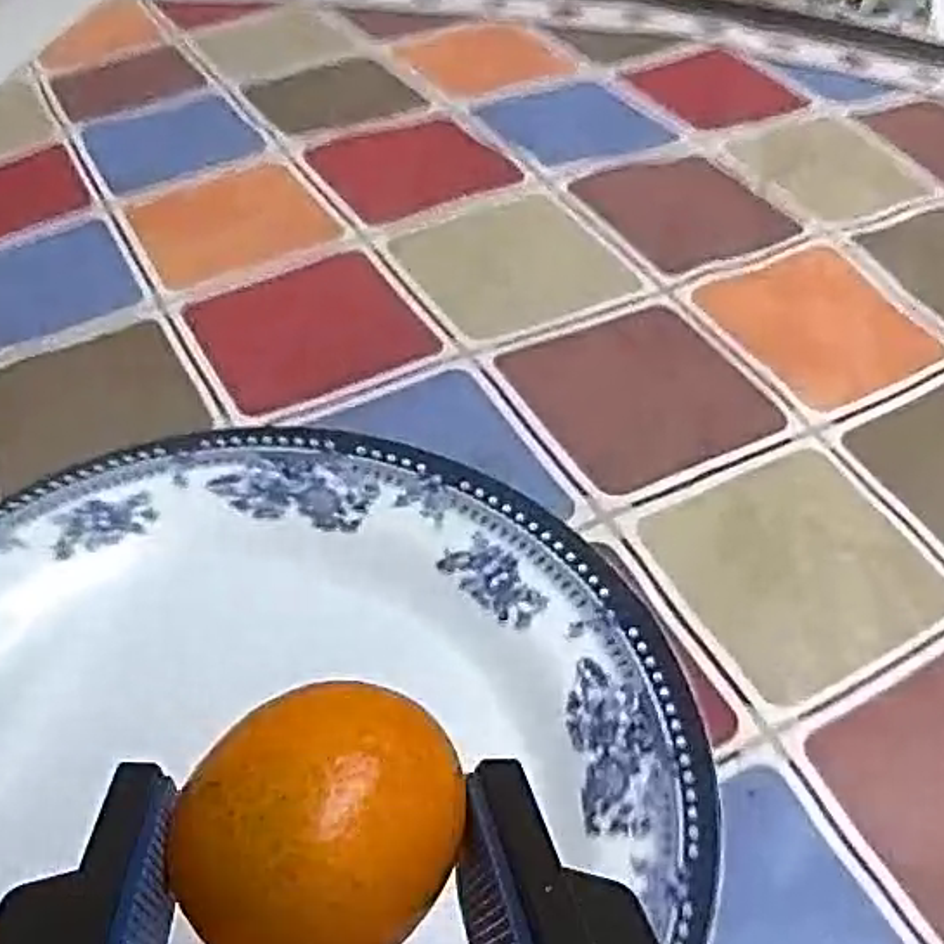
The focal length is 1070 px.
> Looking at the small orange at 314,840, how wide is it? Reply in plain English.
3.4 centimeters wide.
